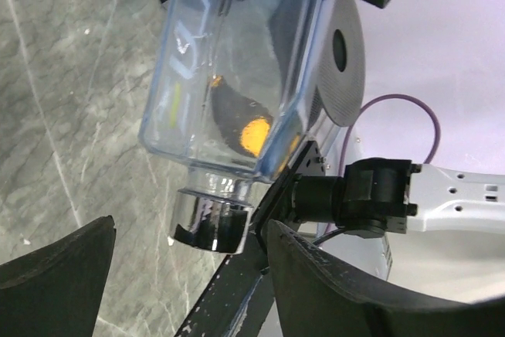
(1) Is the bottle seen at 237,100 less than 14 centimetres from the gripper's fingertips?
Solution: Yes.
